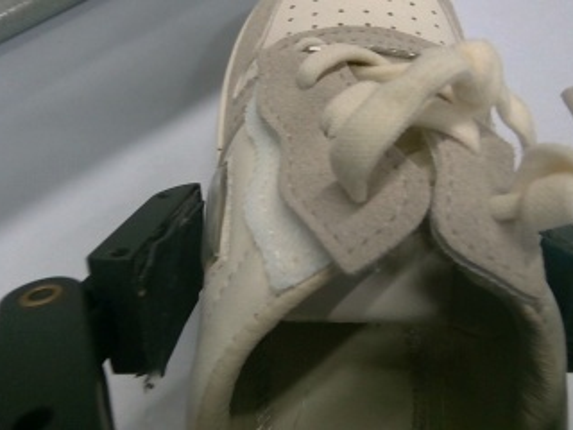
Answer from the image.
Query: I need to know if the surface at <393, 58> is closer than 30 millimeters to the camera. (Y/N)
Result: N
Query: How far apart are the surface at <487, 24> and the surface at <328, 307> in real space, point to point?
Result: ~141 millimeters
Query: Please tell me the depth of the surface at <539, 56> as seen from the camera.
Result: ~140 millimeters
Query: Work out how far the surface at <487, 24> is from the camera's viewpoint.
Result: ~144 millimeters
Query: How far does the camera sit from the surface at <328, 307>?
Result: ~60 millimeters
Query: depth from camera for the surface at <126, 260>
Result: ~69 millimeters
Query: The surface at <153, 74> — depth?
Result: ~138 millimeters
